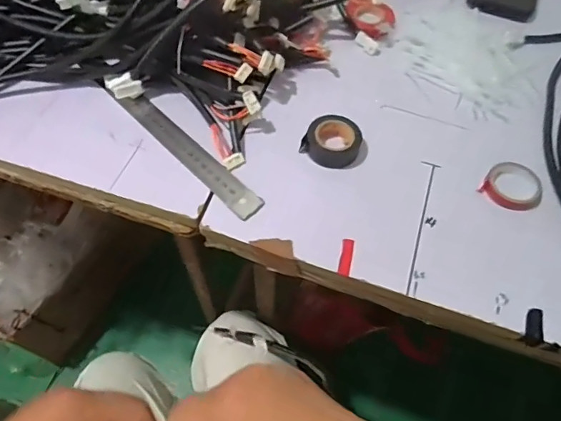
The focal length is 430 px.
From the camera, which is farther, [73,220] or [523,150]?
[73,220]

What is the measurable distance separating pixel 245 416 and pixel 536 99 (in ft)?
1.396

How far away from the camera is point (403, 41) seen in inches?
19.44

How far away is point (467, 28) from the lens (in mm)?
505

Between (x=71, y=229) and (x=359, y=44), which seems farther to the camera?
(x=71, y=229)

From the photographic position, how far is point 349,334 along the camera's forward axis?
92.1cm

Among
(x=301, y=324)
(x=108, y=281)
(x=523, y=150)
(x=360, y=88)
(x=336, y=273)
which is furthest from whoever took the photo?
(x=108, y=281)

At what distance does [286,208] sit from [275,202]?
0.014 meters

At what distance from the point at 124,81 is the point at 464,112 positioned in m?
0.348

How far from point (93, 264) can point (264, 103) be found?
0.730m

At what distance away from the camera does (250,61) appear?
16.27 inches

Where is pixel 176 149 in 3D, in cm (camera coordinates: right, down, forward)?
(-10.0, -5.9, 41.2)

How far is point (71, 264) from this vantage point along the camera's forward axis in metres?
0.913

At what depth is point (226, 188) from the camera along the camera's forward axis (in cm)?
39.2

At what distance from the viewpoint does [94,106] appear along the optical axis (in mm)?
434

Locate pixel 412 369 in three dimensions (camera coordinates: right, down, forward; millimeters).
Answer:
(299, 360, 988)

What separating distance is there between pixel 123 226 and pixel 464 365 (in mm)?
809

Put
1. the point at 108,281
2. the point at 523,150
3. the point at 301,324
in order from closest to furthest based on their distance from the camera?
the point at 523,150, the point at 301,324, the point at 108,281

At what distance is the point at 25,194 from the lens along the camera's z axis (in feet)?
3.294

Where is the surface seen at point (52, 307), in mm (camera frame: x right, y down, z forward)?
(-520, 221, 969)

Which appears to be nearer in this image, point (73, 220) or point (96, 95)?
point (96, 95)

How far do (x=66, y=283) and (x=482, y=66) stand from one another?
91.5 centimetres

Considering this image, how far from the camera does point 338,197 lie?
0.477 meters
